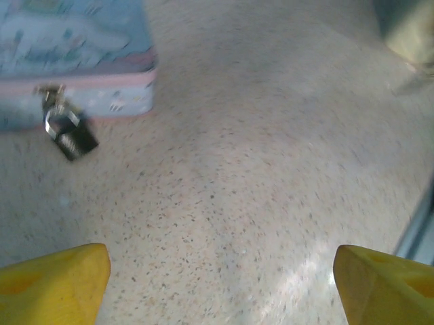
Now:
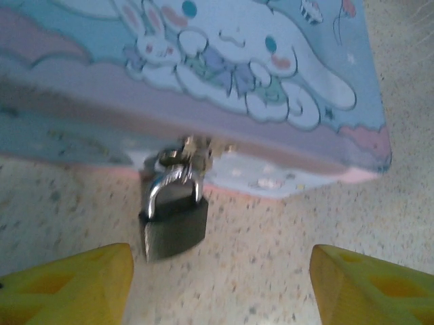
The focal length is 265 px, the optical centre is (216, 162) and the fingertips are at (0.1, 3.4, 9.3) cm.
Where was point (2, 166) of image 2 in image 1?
out of view
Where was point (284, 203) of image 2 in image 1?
[155, 115]
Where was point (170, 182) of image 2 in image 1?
[51, 115]
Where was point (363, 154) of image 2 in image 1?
[133, 66]
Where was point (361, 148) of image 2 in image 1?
[133, 63]
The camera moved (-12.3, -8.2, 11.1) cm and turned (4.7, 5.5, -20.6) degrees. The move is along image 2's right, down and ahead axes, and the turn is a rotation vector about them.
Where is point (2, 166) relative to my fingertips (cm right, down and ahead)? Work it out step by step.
Match in image 1: out of view, so can't triangulate
Estimated depth ~ 11.6 cm
Right of the camera = (x - centre x) * depth / focal length = (2 - 216) * 11.6 / 265 = -9.4 cm
Down from the camera = (y - centre y) * depth / focal length = (166 - 162) * 11.6 / 265 = 0.2 cm
Offset = (right, down, depth) - fingertips = (-9.4, 0.2, 11.6) - (0.1, 3.4, 9.3) = (-9.5, -3.2, 2.3) cm
Would closing now pinch that exact spot? no
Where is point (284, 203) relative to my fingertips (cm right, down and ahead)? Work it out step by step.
Match in image 1: (155, 115)
Lens distortion: small
With the camera's turn undone = (155, 115) rotated by (-4.7, -5.5, 20.6) degrees = (146, 113)
Disparity in x = 146 - 284 = -138 px
Pixels from centre = 146 - 216 = -70 px
Depth = (focal length * move right - pixels from centre * move ahead) / disparity = (265 * (-12.3) - (-70) * 11.1) / (-138) = (-3259.5 - (-777)) / (-138) = -2482.5 / (-138) = 18.0 cm
Right of the camera = (x - centre x) * depth / focal length = (284 - 216) * 18.0 / 265 = 4.6 cm
Down from the camera = (y - centre y) * depth / focal length = (203 - 162) * 18.0 / 265 = 2.8 cm
Offset = (right, down, depth) - fingertips = (4.6, 2.8, 18.0) - (0.1, 3.4, 9.3) = (4.5, -0.6, 8.7) cm
Would closing now pinch that exact spot? no
